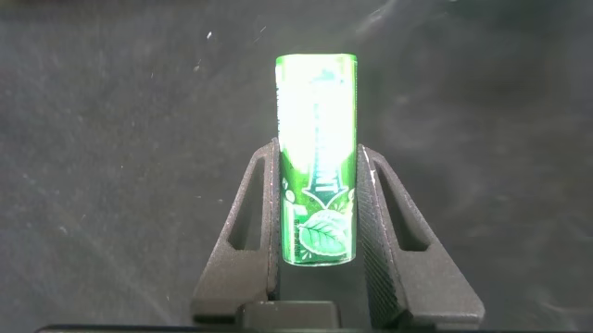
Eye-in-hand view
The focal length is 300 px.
(1) Find the depth of the green mint pack located at 315,111. (in metres)
Solution: 0.104 m
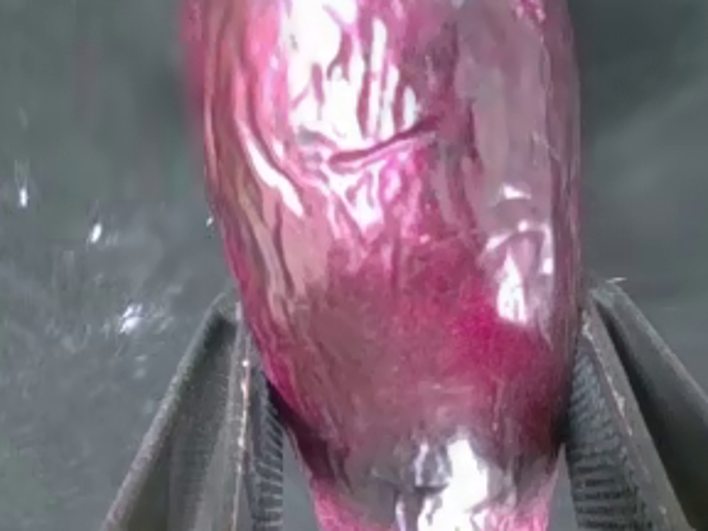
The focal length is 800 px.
(2) Find the depth of the spot at pixel 18,438. (in metres)
Solution: 0.156 m
